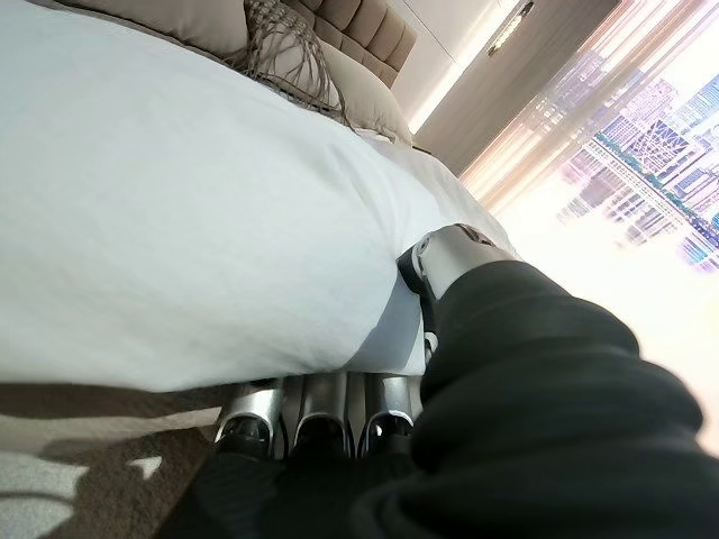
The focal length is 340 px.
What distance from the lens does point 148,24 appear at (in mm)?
695

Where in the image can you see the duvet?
[169, 225]

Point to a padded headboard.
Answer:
[360,24]
